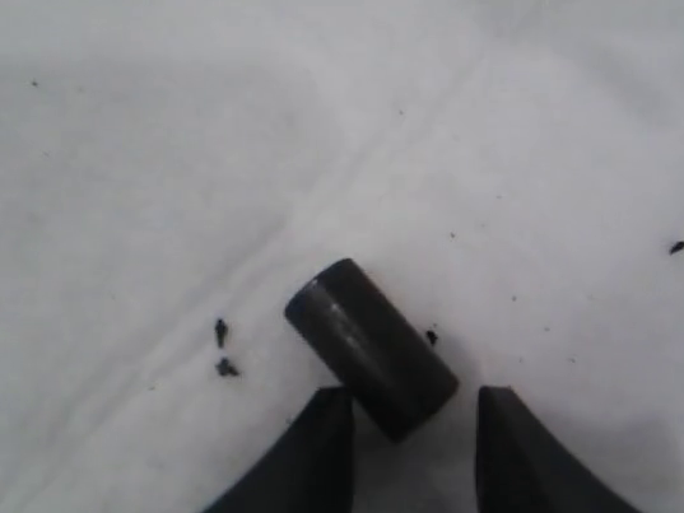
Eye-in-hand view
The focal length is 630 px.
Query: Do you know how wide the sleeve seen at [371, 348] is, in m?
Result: Around 0.017 meters, I'd say.
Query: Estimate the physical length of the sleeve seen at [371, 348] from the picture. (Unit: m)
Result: Roughly 0.034 meters at its longest.
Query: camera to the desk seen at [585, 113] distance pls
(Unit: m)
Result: Looks like 0.155 meters.
